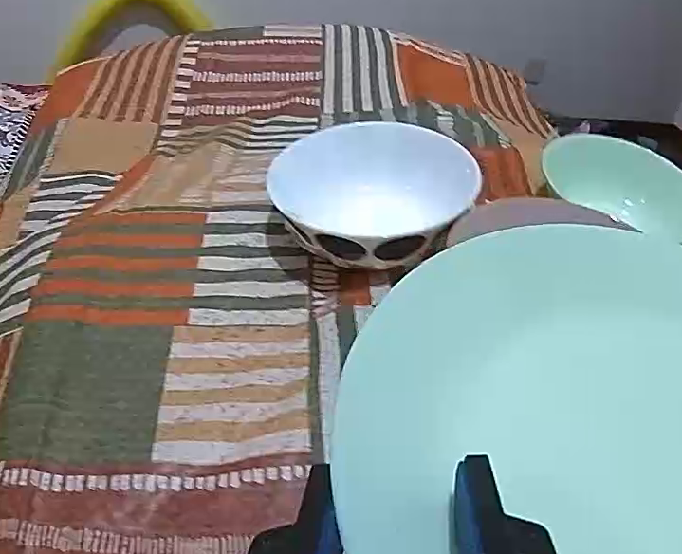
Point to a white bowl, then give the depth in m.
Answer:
(374,201), 0.437 m

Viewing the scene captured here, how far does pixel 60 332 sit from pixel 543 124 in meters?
0.69

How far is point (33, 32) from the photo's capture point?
128.3cm

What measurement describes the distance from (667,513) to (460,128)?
538 millimetres

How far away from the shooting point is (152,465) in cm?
27.6

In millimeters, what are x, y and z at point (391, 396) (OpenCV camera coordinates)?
(11, 25, 123)

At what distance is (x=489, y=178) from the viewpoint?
0.46 m

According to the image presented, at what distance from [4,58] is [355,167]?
135.2 cm

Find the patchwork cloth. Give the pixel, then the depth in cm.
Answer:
[103,400], 30.5 cm

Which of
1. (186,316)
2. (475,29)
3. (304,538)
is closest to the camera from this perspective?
(304,538)

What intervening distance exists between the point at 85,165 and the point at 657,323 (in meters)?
0.59

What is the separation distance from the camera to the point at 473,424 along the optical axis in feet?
0.42

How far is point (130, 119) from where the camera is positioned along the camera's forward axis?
2.250 feet

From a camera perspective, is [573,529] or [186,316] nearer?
[573,529]

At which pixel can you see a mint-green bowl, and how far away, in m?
(625, 187), 0.457 m

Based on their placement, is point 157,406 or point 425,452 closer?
point 425,452

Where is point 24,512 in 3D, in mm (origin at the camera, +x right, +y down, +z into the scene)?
(-164, 113, 246)

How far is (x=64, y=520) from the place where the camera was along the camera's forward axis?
24.8 centimetres

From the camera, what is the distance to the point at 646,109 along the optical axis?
83.26 inches

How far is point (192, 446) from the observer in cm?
28.4

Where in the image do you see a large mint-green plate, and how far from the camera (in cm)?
(625,438), 13.6 cm
